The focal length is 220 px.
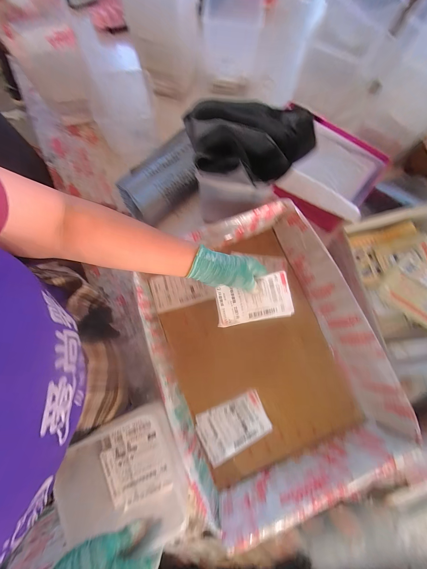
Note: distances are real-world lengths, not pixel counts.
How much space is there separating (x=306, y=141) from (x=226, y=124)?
12.2 centimetres

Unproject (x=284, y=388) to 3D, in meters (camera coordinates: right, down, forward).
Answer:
(0.154, 0.224, 0.479)

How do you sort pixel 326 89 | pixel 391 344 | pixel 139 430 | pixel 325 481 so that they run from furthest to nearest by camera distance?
pixel 326 89
pixel 391 344
pixel 139 430
pixel 325 481

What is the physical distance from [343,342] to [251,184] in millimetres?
352

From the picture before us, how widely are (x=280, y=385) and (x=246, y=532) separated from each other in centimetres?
23.7

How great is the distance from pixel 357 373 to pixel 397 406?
0.230 feet

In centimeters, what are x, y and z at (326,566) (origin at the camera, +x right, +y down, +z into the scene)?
(24.0, 59.6, 46.9)

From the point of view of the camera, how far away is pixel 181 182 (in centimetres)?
54.5

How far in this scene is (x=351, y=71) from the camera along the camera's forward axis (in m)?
0.604

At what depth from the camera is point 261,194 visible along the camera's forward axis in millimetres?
421

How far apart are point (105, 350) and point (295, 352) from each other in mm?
388

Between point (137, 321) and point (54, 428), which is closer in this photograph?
point (54, 428)

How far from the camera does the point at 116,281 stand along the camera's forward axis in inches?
20.75

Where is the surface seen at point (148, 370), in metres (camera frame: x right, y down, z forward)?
(-0.140, 0.184, 0.474)

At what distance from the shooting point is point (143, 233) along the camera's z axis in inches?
12.42

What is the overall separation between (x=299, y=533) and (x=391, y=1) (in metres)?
1.486

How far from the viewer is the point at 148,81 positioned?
1.859 feet

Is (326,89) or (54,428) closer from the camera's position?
(54,428)

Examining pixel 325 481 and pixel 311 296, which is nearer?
pixel 325 481

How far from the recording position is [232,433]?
427mm

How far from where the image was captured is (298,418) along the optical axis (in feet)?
1.476

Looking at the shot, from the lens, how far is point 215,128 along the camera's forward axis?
0.308 metres

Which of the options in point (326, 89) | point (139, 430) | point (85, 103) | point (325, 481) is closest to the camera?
point (325, 481)
